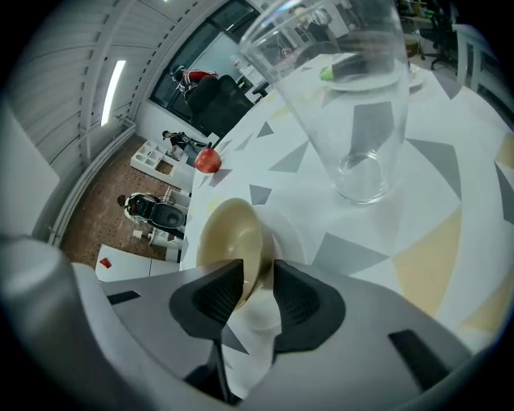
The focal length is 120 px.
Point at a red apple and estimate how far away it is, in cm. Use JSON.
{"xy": [206, 161], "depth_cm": 33.1}
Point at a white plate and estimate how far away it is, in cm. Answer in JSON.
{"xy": [291, 232], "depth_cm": 12.9}
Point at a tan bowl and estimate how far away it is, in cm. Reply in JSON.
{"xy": [229, 238], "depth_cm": 15.4}
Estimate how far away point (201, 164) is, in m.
0.334
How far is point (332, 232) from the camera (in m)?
0.101
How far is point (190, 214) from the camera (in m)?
0.392
